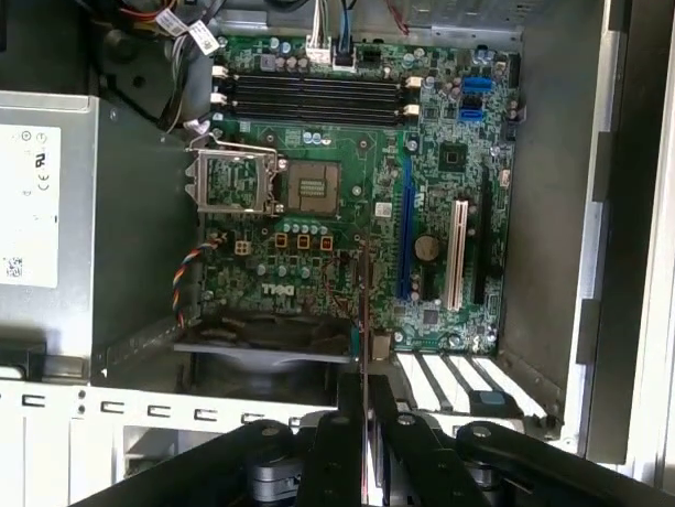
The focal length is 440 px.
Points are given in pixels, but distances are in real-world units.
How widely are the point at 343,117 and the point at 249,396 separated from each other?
0.226 metres

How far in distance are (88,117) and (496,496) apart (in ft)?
0.754

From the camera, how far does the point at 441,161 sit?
348 millimetres

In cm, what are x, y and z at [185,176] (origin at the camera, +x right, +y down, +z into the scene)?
(-11.5, -5.8, 32.8)

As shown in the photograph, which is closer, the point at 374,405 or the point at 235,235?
the point at 374,405

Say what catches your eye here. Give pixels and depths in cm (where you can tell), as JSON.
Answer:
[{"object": "ram", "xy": [365, 298]}, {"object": "perforated metal strip", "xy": [200, 409], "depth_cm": 20.0}, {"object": "motherboard", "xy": [344, 133], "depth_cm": 34.9}]

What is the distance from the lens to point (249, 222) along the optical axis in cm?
35.3

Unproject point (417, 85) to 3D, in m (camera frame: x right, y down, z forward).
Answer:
(0.061, -0.126, 0.327)

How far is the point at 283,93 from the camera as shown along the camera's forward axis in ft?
1.121

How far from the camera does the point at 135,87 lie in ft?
1.175

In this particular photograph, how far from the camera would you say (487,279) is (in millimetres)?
353

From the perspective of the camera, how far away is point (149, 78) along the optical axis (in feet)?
1.171

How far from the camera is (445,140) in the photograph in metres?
0.348

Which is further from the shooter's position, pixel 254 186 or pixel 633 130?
pixel 254 186

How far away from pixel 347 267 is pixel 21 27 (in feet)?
0.931

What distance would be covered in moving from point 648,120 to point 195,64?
0.316 meters

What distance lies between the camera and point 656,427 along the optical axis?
14.66 inches

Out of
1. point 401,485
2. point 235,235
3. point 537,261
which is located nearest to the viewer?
point 401,485
